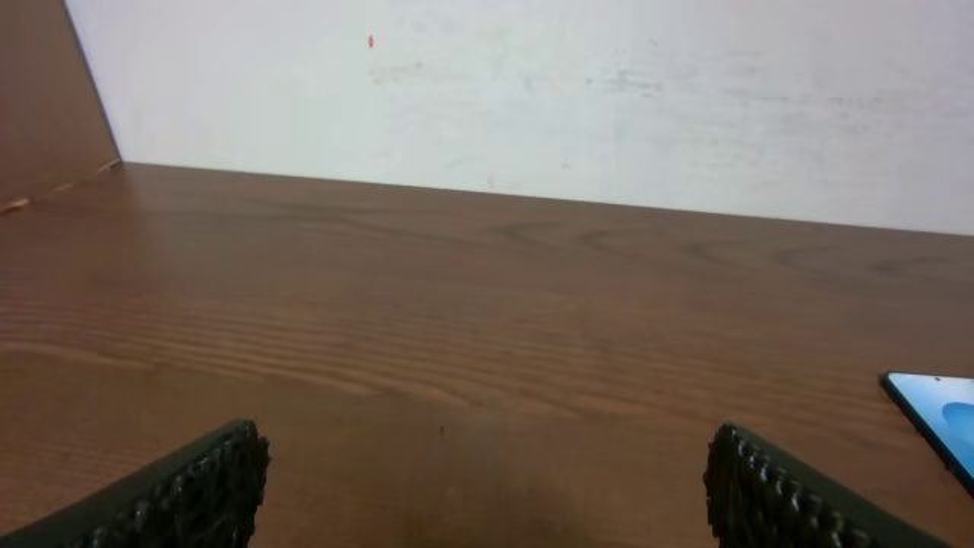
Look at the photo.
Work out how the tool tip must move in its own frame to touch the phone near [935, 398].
Right: 308 mm / down: 153 mm / forward: 197 mm.
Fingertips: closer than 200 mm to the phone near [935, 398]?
No.
